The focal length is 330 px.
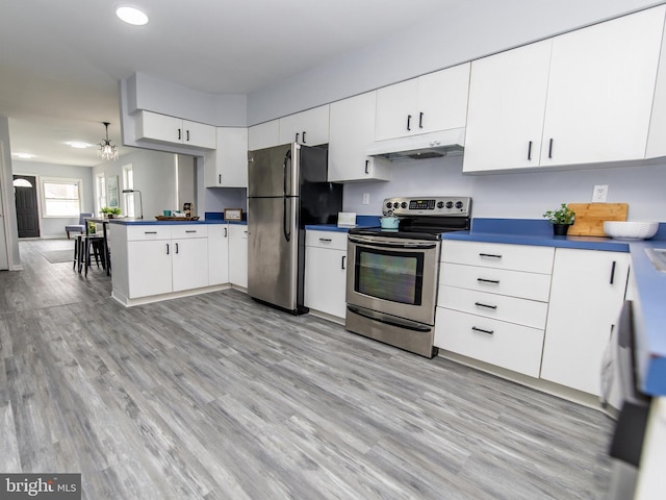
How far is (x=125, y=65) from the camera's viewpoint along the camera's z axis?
3174 millimetres

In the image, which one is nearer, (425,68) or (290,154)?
(425,68)

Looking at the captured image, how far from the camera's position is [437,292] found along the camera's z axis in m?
2.22

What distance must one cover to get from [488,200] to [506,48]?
0.99 m

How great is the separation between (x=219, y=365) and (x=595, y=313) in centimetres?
217

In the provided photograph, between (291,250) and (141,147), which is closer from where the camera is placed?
(291,250)

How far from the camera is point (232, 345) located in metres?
2.42

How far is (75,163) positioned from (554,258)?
492 inches

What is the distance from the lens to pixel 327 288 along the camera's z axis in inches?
116

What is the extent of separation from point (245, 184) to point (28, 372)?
274cm

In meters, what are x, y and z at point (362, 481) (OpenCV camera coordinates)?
(0.11, 0.88, 1.23)

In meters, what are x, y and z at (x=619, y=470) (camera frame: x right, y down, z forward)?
(0.36, 0.28, 0.41)

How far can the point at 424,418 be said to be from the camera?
1614 mm

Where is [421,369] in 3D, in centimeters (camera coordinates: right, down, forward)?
(58, 78, 212)

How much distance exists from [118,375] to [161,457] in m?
0.86

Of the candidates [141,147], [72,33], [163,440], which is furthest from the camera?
[141,147]

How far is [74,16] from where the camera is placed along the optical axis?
236cm

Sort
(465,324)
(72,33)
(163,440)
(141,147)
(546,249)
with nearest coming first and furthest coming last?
1. (163,440)
2. (546,249)
3. (465,324)
4. (72,33)
5. (141,147)

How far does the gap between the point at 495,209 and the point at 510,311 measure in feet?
2.76

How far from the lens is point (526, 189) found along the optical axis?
228cm

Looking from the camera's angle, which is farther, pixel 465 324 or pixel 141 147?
pixel 141 147

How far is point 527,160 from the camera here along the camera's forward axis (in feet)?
6.69

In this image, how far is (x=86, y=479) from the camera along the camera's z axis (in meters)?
1.20
